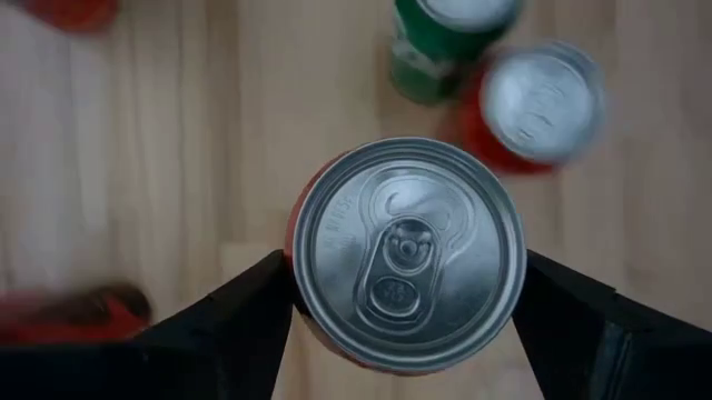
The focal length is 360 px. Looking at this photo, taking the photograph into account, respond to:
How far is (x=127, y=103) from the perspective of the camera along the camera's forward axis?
0.982 feet

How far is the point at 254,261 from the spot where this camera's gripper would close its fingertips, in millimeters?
212

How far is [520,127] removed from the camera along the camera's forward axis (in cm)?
16.5

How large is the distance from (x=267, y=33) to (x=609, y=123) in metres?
0.283

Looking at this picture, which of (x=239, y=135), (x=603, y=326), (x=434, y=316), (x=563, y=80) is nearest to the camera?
(x=603, y=326)

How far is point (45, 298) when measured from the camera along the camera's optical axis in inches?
11.98

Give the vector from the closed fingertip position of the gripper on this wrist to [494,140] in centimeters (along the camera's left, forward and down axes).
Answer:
(-5.3, 5.8, -4.8)

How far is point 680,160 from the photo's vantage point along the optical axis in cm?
28.1

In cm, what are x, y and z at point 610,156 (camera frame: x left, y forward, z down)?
(-20.0, 28.3, -3.8)

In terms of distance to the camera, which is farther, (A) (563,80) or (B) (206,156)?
(B) (206,156)

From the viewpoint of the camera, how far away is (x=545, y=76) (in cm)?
16.4

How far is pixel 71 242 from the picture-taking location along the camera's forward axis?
0.994 feet

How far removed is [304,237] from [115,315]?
0.247 metres

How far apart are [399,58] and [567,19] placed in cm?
16.2

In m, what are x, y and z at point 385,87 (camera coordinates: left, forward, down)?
(-0.022, 0.290, -0.094)

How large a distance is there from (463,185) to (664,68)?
12.03 inches

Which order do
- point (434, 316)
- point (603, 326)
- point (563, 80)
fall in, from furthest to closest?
point (563, 80), point (434, 316), point (603, 326)

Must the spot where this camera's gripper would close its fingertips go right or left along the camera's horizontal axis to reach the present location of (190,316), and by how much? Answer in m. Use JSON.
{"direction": "left", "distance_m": 0.041}

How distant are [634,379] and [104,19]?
15.17 inches

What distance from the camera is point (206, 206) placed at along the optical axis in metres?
0.298

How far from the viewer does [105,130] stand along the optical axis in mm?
300

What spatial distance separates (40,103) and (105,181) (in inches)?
3.42

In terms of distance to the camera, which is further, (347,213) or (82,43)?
(82,43)

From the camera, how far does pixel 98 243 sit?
30.2cm

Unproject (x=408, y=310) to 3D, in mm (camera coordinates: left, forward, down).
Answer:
(-12, 84, 25)

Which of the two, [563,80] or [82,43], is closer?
[563,80]

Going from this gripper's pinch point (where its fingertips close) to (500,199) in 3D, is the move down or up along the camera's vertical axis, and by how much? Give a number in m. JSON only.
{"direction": "up", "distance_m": 0.020}
